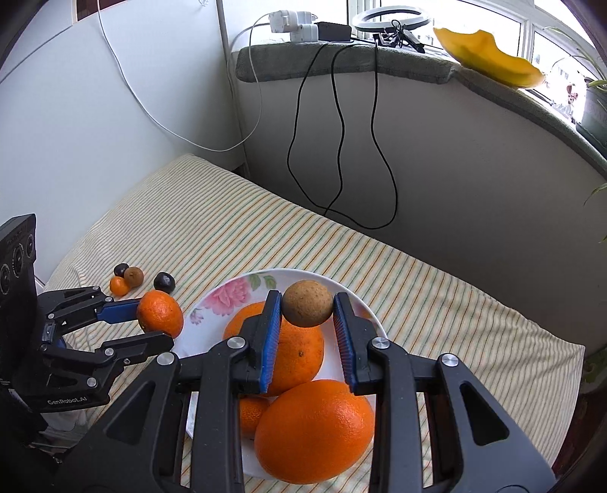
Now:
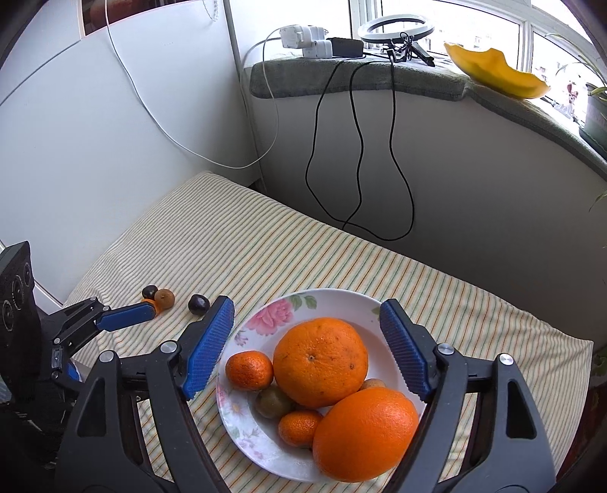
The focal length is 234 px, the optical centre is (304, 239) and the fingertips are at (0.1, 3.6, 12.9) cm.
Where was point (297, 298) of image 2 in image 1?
[256, 278]
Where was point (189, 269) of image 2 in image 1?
[160, 248]
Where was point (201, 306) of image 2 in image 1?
[166, 284]
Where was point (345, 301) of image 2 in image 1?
[307, 283]
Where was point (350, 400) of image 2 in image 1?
[297, 391]
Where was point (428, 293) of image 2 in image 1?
[403, 281]
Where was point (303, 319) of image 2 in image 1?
[259, 300]
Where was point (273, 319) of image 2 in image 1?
[230, 298]
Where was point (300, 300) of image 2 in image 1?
[259, 280]
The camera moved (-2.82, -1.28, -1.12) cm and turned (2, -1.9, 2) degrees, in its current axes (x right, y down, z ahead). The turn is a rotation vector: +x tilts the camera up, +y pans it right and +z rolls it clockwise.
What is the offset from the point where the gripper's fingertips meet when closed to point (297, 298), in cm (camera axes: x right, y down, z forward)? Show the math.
In image 1: (256, 278)
Lens distortion: small
With the camera's turn undone = (256, 278) rotated by (-2, 1.9, -2) degrees = (265, 288)
Parallax in x = 265 − 297 = -32 px
Pixels from centre = 265 − 304 = -39 px
Depth = (focal length × move right − pixels from centre × move ahead) ÷ parallax = (234 × (-2.82) − (-39) × (-1.12)) ÷ (-32) = (-659.88 − 43.68) ÷ (-32) = -703.56 ÷ (-32) = 22.0 cm
Right of the camera ≈ -0.6 cm
Down from the camera ≈ 5.7 cm
From the fingertips = (right, down, depth) − fingertips = (-0.6, 5.7, 22.0) − (0.1, 3.6, 12.9) = (-0.7, 2.1, 9.1) cm
Between the fingers? no
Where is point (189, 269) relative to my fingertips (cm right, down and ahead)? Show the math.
In image 1: (160, 248)
Lens distortion: too large to triangulate
Depth ≈ 29.5 cm
Right of the camera ≈ -16.0 cm
Down from the camera ≈ 4.2 cm
From the fingertips = (right, down, depth) − fingertips = (-16.0, 4.2, 29.5) − (0.1, 3.6, 12.9) = (-16.1, 0.6, 16.6) cm
Between the fingers? no
